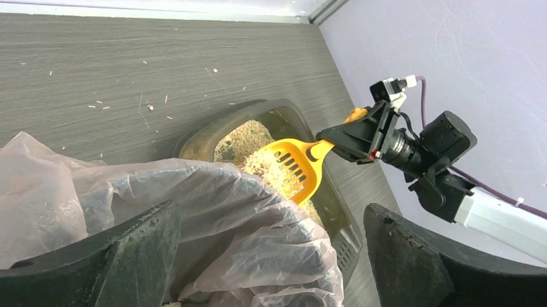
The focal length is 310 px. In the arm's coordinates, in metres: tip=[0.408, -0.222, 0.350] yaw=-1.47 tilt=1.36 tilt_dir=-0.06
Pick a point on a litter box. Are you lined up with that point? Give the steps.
Litter box: pixel (277, 114)
Going straight down, the gripper lands at: (118, 269)
Gap right in the image ≈ 0.184 m
Gap up in the image ≈ 0.263 m
Image right, in the arm's axes = (cos(yaw), sin(yaw)) = (cos(-1.47), sin(-1.47)) = (0.101, -0.995)
Image up, in the arm's axes = (-sin(yaw), cos(yaw)) = (0.995, 0.101)
Move = gap right × image right + gap up × image up = 0.184 × (0.101, -0.995) + 0.263 × (0.995, 0.101) = (0.280, -0.157) m
Target = tip + move = (0.408, -0.222) + (0.280, -0.157) = (0.688, -0.379) m
Distance to move = √(0.280² + (-0.157)²) = 0.321 m
Lined up (within 0.02 m)? 0.321 ≥ 0.02, so no
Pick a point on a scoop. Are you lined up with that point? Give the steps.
Scoop: pixel (298, 155)
Going straight down, the gripper lands at: (118, 269)
Gap right in the image ≈ 0.195 m
Gap up in the image ≈ 0.171 m
Image right, in the arm's axes = (cos(yaw), sin(yaw)) = (cos(-1.47), sin(-1.47)) = (0.101, -0.995)
Image up, in the arm's axes = (-sin(yaw), cos(yaw)) = (0.995, 0.101)
Move = gap right × image right + gap up × image up = 0.195 × (0.101, -0.995) + 0.171 × (0.995, 0.101) = (0.190, -0.177) m
Target = tip + move = (0.408, -0.222) + (0.190, -0.177) = (0.598, -0.399) m
Distance to move = √(0.190² + (-0.177)²) = 0.260 m
Lined up (within 0.02 m)? 0.260 ≥ 0.02, so no
